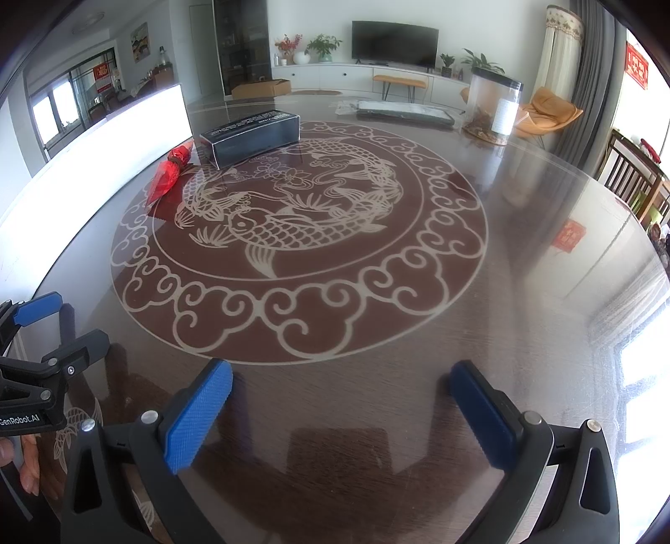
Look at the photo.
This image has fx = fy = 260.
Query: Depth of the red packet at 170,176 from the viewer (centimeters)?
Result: 20
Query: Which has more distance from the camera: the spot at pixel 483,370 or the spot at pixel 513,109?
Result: spot at pixel 513,109
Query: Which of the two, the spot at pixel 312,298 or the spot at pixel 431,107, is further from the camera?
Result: spot at pixel 431,107
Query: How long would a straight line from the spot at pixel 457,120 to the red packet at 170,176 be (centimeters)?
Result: 42
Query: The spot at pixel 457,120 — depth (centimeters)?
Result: 33
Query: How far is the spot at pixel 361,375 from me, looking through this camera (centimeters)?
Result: 11
